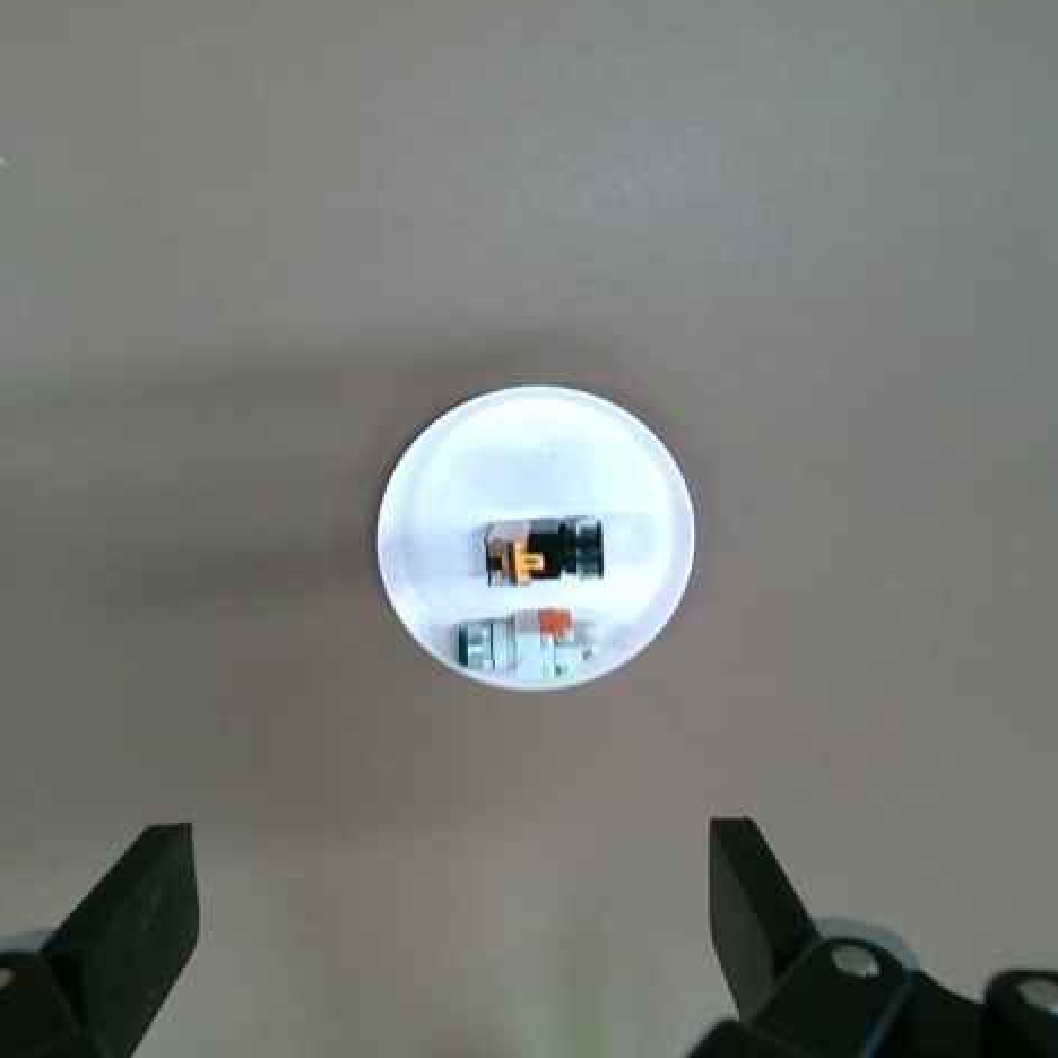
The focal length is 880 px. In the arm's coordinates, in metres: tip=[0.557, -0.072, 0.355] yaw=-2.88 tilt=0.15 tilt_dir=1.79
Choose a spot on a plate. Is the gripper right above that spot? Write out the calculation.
Plate: pixel (521, 453)
Going straight down, the gripper lands at: (487, 456)
Error right in the picture ≈ 0.020 m
Error up in the picture ≈ 0.001 m
Picture right, in the arm's axes = (cos(yaw), sin(yaw)) = (cos(-2.88), sin(-2.88)) = (-0.966, -0.259)
Picture up, in the arm's axes = (-sin(yaw), cos(yaw)) = (0.259, -0.966)
Move = error right · picture right + error up · picture up = 0.020 · (-0.966, -0.259) + 0.001 · (0.259, -0.966) = (-0.019, -0.006) m
Goal = tip + move = (0.557, -0.072) + (-0.019, -0.006) = (0.538, -0.078) m
Length of the move = √((-0.019)² + (-0.006)²) = 0.01992 m
Lined up (within 0.02 m)? 0.01992 < 0.02, so yes
